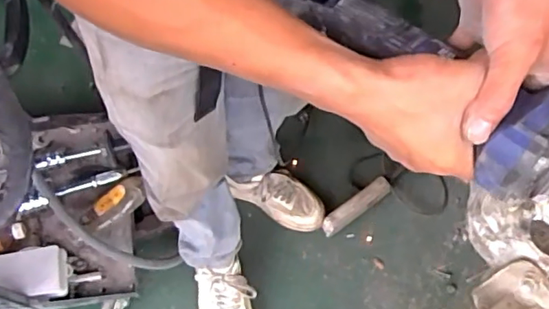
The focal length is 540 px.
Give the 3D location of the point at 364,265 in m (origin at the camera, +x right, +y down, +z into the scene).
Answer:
(0.196, 0.243, 1.171)

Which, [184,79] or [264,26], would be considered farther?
[184,79]

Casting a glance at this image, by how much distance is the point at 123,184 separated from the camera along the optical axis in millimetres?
1059

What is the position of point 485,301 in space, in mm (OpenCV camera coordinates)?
(278, 194, 706)

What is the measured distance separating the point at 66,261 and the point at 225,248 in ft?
1.026

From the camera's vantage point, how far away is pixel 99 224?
1062 millimetres

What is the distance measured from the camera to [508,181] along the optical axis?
0.370m

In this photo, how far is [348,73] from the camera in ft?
1.160

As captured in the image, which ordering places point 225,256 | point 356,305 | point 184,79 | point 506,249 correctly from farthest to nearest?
1. point 356,305
2. point 225,256
3. point 506,249
4. point 184,79

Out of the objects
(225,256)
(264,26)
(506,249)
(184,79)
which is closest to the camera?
(264,26)

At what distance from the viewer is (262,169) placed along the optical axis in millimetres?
1112

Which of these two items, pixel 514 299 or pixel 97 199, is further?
pixel 97 199

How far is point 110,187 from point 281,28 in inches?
33.27

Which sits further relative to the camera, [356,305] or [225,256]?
[356,305]

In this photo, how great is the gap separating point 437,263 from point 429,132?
0.888 metres

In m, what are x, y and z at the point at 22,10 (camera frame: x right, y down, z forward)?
(-0.298, -0.169, 0.657)

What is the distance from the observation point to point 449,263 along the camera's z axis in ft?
3.868

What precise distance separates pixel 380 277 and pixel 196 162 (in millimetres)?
619

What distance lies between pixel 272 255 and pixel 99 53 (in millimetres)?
720

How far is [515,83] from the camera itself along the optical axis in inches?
13.94

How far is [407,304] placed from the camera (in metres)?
1.134

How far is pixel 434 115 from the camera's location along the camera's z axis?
361mm

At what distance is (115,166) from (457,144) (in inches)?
34.41
